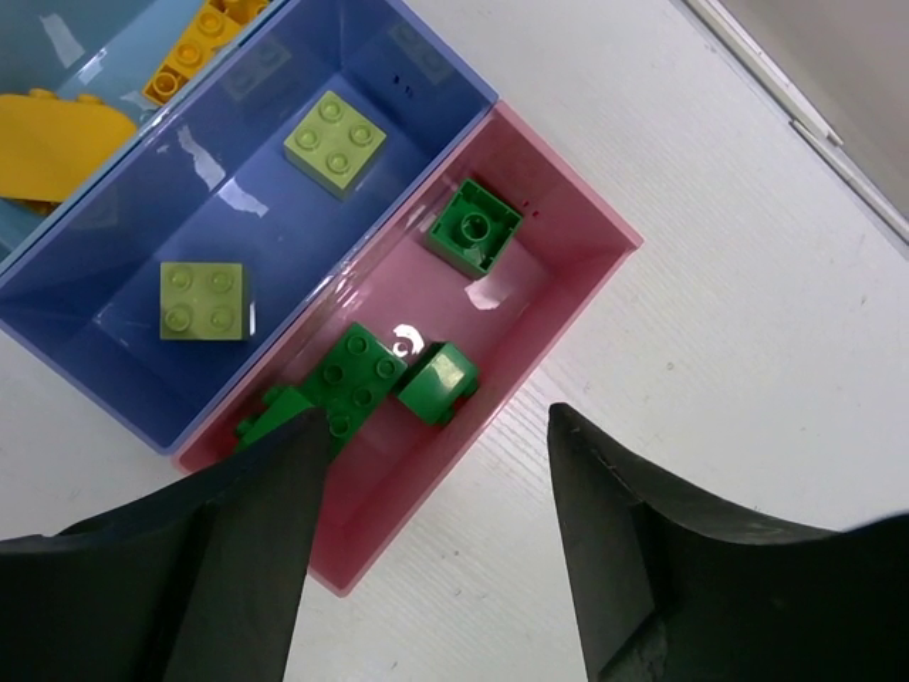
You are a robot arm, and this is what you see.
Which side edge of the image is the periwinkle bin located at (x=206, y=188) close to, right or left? Left.
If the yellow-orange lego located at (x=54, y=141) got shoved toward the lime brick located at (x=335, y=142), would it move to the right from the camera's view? Yes.
